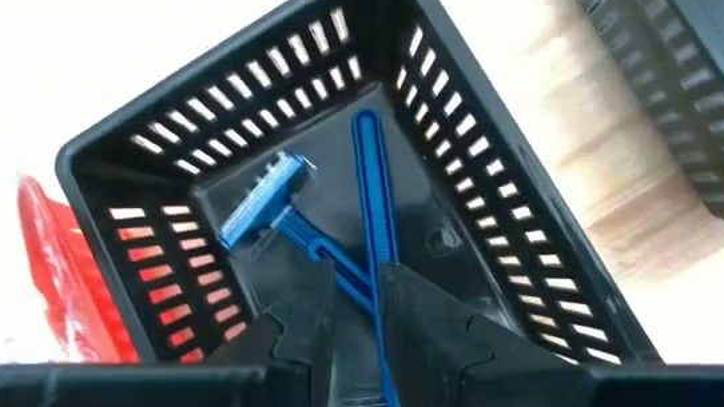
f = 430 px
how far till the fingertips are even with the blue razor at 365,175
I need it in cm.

4.2 centimetres

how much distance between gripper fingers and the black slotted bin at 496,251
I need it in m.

0.052 metres

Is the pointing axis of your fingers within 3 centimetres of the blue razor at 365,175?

yes

